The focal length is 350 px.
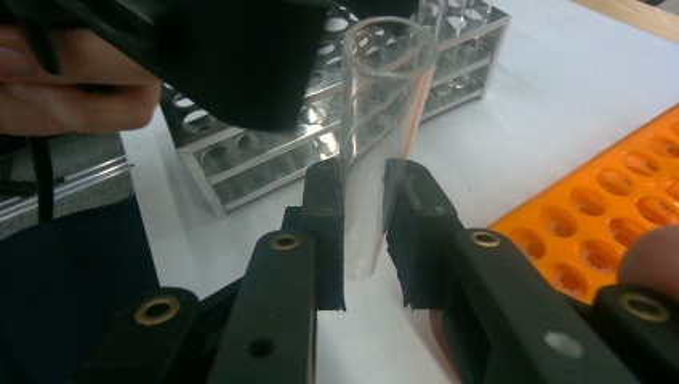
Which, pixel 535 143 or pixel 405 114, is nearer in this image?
pixel 405 114

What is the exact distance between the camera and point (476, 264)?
0.066m

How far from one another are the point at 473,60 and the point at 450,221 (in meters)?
0.233

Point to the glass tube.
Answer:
[381,144]

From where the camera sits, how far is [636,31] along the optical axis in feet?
1.160

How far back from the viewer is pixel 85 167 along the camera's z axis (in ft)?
3.988

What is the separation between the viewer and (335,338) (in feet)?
0.629

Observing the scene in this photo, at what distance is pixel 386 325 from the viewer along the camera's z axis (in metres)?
0.194

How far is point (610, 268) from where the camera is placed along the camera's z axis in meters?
0.158

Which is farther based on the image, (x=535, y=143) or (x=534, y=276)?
(x=535, y=143)

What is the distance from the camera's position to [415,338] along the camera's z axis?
18.9 centimetres

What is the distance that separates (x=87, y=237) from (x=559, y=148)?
0.398m

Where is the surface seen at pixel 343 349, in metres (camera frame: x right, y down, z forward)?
(0.002, 0.085, 0.188)

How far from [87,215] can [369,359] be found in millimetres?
293

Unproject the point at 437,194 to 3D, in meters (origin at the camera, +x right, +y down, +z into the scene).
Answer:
(0.024, 0.001, 0.085)

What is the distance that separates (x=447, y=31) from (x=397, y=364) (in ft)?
0.705

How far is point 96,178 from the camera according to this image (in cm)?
117.7
